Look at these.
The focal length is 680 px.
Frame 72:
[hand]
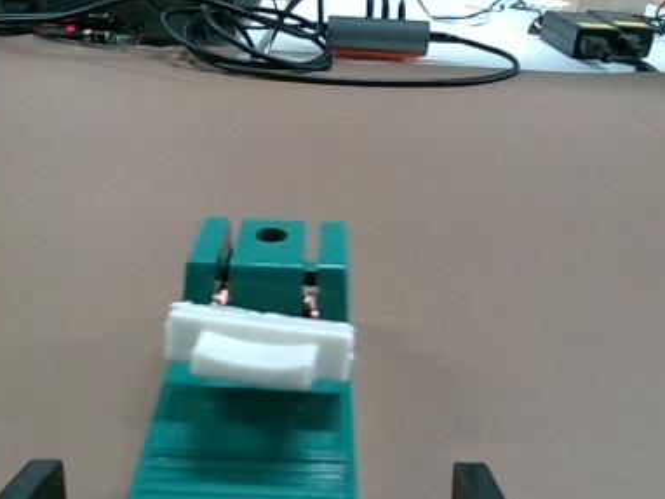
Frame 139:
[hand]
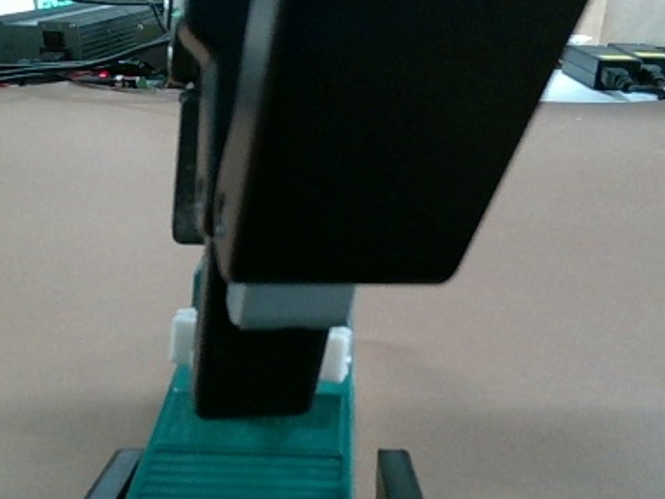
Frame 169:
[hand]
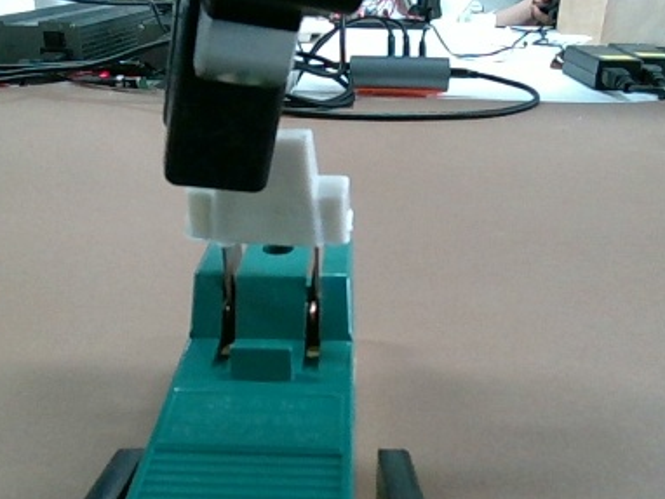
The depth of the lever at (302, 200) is 163 millimeters.
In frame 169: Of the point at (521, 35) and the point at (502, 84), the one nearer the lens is the point at (502, 84).
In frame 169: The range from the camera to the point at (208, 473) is 131 millimeters.
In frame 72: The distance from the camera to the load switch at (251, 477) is 129 millimeters.
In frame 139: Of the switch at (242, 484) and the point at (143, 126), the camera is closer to the switch at (242, 484).
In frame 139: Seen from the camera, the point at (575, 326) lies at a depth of 247 millimeters.
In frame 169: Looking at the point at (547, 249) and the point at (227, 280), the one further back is the point at (547, 249).
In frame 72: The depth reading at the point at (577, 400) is 201 millimeters.
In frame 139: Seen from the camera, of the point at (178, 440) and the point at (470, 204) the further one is the point at (178, 440).
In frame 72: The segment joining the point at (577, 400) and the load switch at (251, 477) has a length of 114 millimeters.
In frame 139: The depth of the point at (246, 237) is 102 millimeters.
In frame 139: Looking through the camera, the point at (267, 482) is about 130 millimeters away.
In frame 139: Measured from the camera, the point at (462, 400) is 205 millimeters away.
